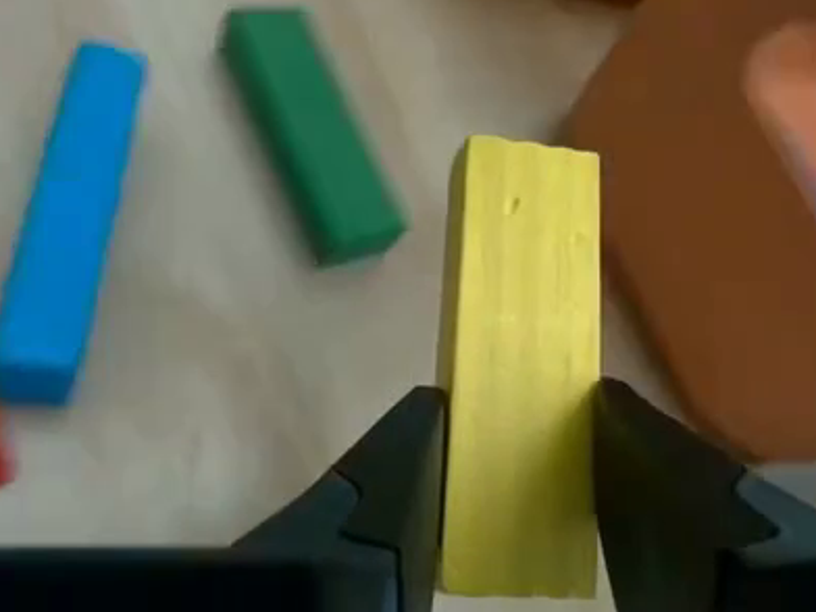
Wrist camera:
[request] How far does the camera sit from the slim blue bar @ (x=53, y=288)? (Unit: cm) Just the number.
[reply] 12.4
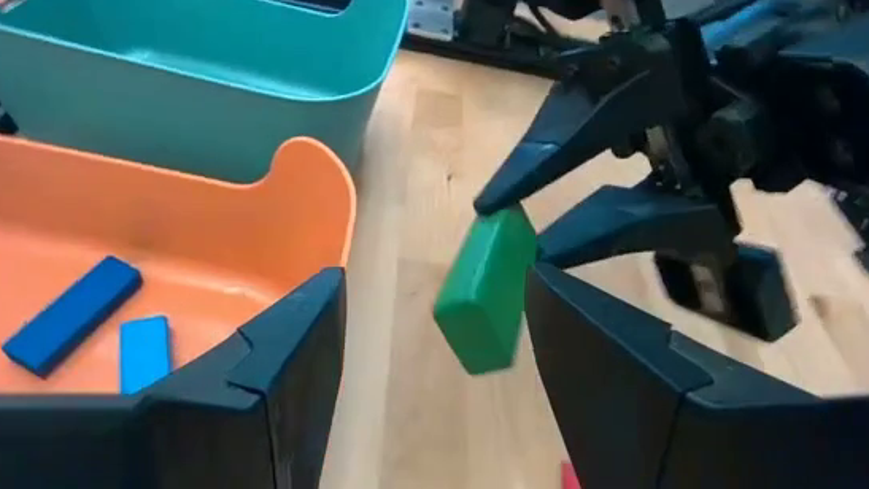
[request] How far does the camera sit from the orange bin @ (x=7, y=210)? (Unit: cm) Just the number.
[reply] 30.7
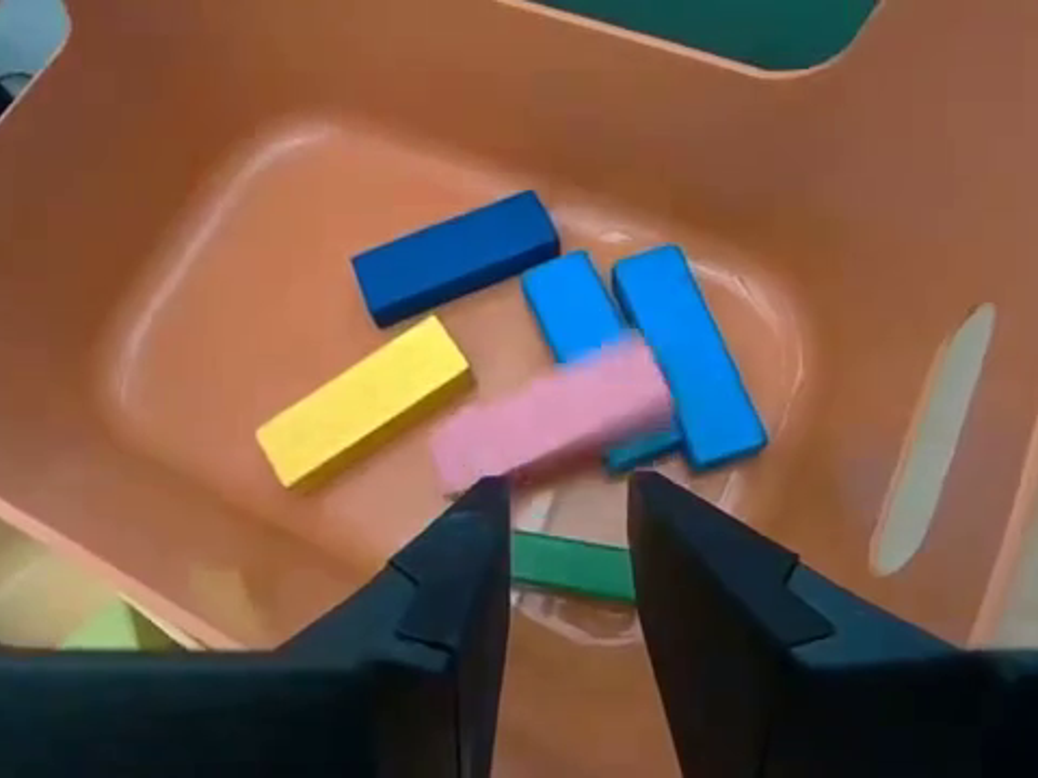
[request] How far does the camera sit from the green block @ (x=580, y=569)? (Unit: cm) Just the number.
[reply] 20.7
